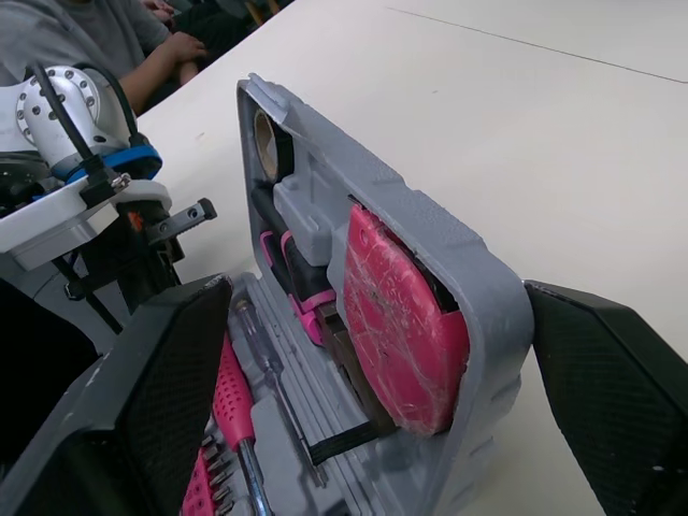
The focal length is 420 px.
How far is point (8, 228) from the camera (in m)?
0.181
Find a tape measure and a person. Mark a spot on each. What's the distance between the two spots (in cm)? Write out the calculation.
Tape measure: at (398, 324), depth ≈ 9.7 cm
Person: at (98, 44), depth ≈ 96.7 cm
Difference across the image ≈ 78.4 cm
Depth difference = 96.7 − 9.7 = 87.0 cm
Total distance = √(difference across the image² + depth difference²) = √(78.4² + 87.0²) = 117.1 cm
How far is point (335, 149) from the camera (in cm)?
12.6
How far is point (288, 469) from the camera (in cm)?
16.1
